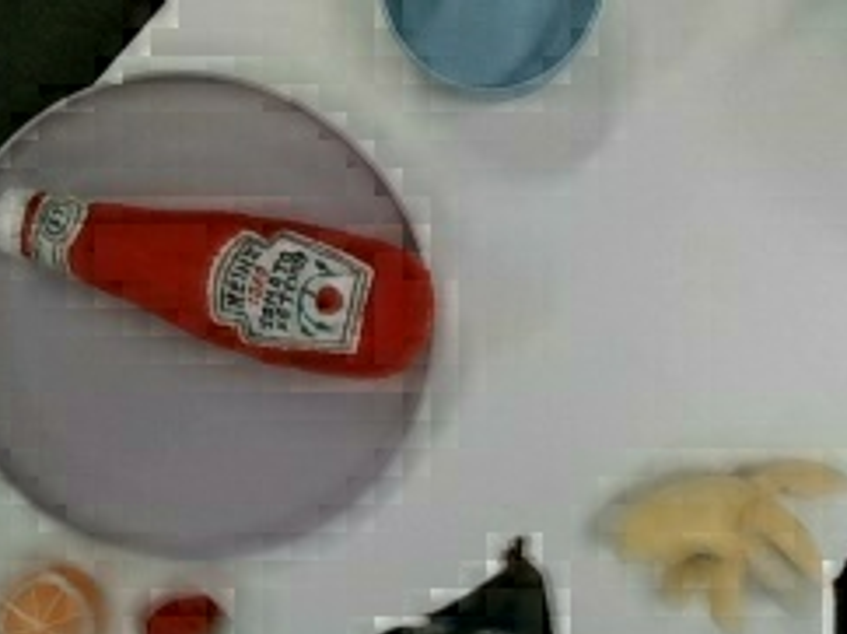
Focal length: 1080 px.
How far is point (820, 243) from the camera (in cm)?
59.1
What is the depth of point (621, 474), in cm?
59.1
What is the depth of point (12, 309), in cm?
57.8
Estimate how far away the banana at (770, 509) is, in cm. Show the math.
Physical span: about 11.4 cm
Edges: (659, 582), (832, 469)
Apparent span = sqrt((832 - 659)^2 + (582 - 469)^2) = 207 px
Depth = focal length * physical span / apparent span = 1080 * 11.4 / 207 = 59.5 cm
